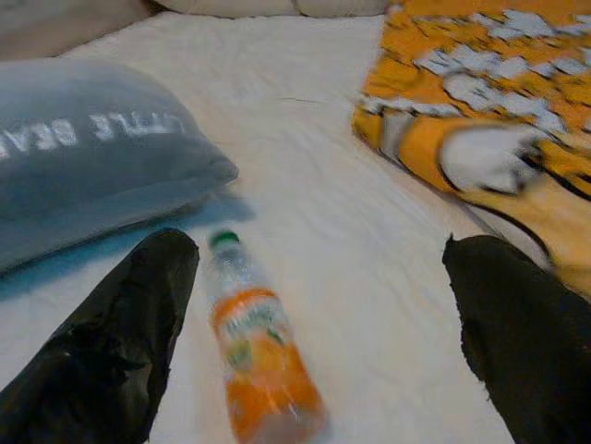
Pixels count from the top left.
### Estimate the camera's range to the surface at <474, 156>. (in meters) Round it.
It's about 0.38 meters away.

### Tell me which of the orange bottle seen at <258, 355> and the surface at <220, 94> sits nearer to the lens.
The orange bottle seen at <258, 355> is closer.

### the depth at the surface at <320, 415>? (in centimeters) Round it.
It's about 21 centimeters away.

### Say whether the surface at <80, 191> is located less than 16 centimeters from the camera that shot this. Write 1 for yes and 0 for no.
0

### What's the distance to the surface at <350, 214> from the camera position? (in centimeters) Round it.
Looks like 40 centimeters.

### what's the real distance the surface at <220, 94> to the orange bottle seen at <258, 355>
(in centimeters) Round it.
52 centimeters or so.

